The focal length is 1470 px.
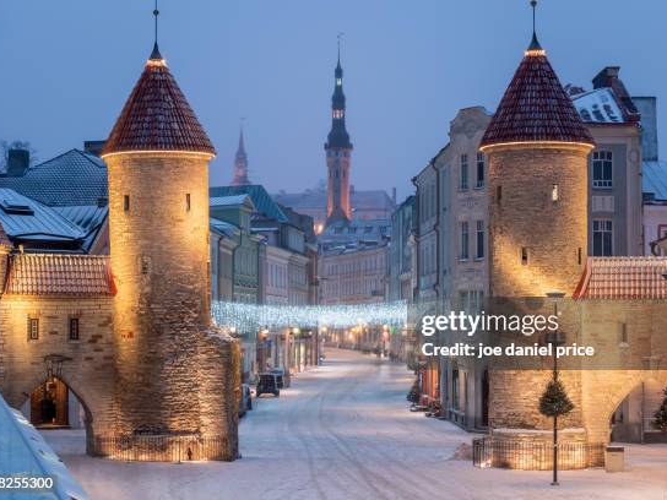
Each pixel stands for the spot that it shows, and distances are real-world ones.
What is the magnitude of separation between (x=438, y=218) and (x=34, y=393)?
835 inches

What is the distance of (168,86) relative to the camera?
47.1m

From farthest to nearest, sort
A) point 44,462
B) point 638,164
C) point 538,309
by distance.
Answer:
point 638,164 > point 538,309 > point 44,462

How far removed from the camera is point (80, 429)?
5692 centimetres

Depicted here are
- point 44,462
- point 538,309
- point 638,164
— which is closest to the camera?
point 44,462

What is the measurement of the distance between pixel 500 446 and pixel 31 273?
607 inches

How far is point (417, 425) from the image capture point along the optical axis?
59.9 metres

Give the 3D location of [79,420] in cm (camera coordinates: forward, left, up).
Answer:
(5742, 995, -669)

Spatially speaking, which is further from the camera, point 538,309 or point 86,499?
point 538,309

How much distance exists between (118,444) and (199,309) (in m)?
4.85

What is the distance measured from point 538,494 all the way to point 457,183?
25.6m

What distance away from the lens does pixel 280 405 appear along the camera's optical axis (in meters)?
71.9

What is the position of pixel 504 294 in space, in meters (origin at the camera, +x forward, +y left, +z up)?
(45.48, -5.30, -1.39)

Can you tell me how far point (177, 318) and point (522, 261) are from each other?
35.7ft

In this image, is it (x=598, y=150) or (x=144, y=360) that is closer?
(x=144, y=360)

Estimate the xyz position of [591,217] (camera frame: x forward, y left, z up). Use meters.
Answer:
(58.80, -10.35, 1.30)

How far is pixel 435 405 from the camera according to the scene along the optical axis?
65.7m

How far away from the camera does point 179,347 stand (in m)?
45.7

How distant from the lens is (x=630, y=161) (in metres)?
58.3

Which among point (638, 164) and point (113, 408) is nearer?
point (113, 408)

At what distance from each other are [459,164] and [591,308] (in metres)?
17.9

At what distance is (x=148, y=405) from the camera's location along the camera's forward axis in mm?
45524

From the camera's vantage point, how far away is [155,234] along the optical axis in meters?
46.0
